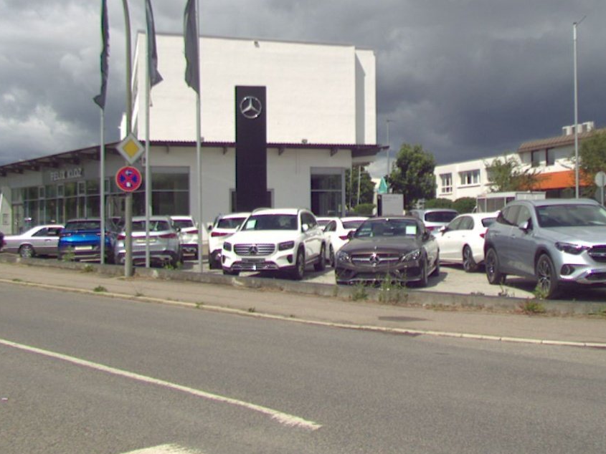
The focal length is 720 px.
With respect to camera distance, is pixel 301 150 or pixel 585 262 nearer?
pixel 585 262

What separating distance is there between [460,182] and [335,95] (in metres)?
34.1

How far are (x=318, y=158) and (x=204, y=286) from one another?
25.4 m

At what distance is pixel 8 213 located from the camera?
182ft

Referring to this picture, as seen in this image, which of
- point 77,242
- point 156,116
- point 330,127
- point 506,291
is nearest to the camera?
point 506,291

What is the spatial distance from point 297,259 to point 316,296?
2.97 metres

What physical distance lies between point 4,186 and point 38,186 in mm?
7370

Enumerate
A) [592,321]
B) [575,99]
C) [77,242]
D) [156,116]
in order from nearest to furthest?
[592,321] < [77,242] < [575,99] < [156,116]

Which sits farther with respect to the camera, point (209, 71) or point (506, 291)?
point (209, 71)

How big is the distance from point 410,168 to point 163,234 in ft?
74.4

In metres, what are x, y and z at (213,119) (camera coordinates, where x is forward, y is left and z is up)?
(38.58, 4.79, 5.66)

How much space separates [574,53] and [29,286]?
22247 millimetres

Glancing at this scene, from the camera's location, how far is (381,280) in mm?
13521

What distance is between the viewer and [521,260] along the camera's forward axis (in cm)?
1247

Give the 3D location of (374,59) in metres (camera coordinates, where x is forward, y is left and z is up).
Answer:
(41.52, -4.23, 9.54)

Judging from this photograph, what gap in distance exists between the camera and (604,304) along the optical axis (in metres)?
10.5

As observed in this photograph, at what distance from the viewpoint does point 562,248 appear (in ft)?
35.6

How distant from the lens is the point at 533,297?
11.7 m

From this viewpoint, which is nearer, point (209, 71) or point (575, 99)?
point (575, 99)

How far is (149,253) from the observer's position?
20.4 meters

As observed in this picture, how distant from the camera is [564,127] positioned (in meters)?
60.3

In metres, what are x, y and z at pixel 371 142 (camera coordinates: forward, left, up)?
(41.50, -4.02, 4.78)

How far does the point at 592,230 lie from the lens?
11093 mm
